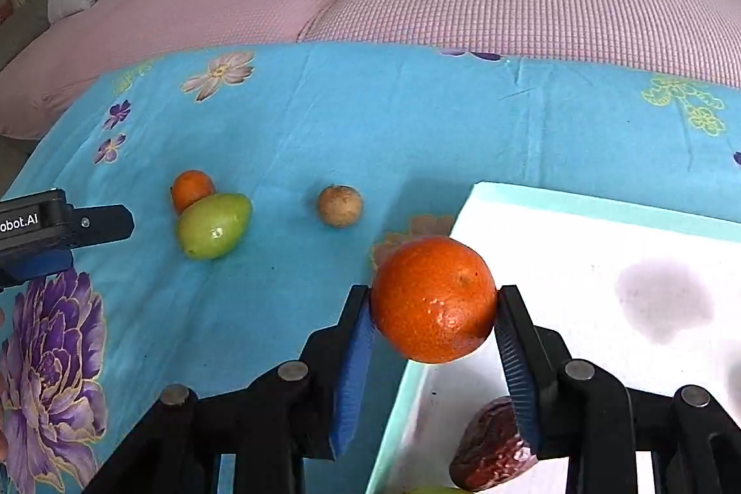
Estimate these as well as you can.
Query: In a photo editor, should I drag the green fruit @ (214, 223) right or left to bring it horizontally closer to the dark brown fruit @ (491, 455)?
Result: right
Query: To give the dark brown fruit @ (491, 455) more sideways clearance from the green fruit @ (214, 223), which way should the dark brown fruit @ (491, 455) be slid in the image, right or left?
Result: right
